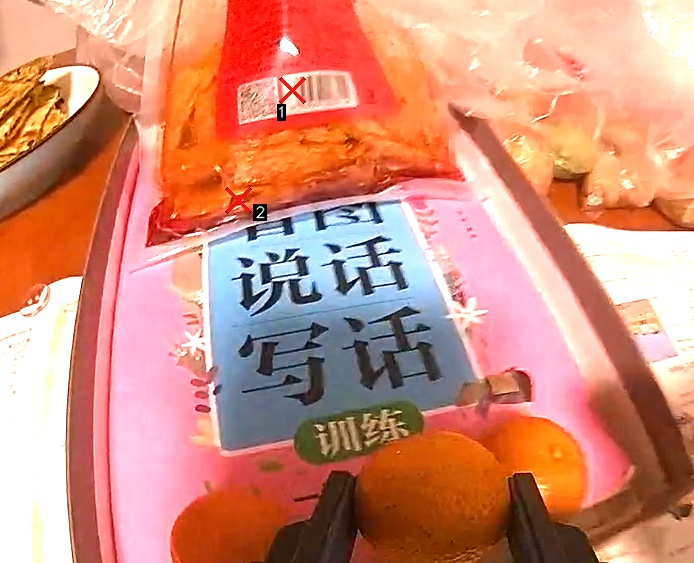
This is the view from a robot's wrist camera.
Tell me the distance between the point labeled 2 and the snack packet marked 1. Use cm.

6.2 cm

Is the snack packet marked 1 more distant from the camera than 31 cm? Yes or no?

no

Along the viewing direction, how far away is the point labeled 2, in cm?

24.4 cm

